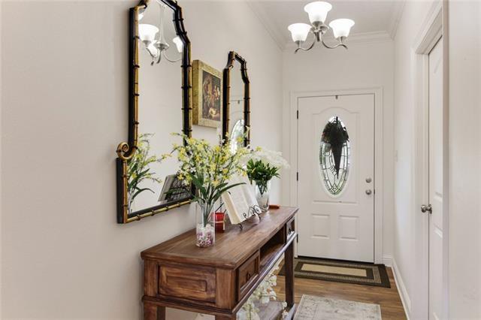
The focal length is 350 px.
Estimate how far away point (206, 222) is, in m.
1.576
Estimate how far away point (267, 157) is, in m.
2.328
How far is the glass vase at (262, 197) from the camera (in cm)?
251.6
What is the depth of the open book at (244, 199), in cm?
204.3
